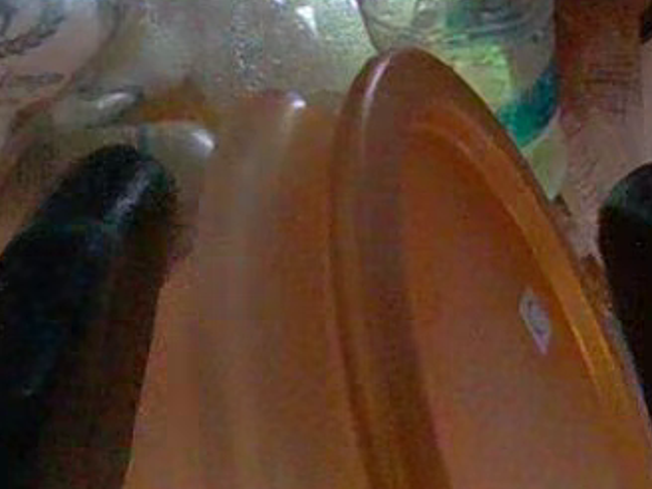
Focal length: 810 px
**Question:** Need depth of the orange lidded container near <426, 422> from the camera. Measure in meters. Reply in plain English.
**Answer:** The camera is separated from the orange lidded container near <426, 422> by 0.089 m.

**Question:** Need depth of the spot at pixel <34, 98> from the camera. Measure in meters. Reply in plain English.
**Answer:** The camera is separated from the spot at pixel <34, 98> by 0.198 m.

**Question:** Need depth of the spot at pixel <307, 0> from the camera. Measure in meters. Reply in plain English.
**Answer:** The camera is separated from the spot at pixel <307, 0> by 0.240 m.

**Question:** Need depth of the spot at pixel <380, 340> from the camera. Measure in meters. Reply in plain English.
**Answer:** The camera is separated from the spot at pixel <380, 340> by 0.091 m.

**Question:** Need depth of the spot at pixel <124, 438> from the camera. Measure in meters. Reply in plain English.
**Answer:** The camera is separated from the spot at pixel <124, 438> by 0.086 m.

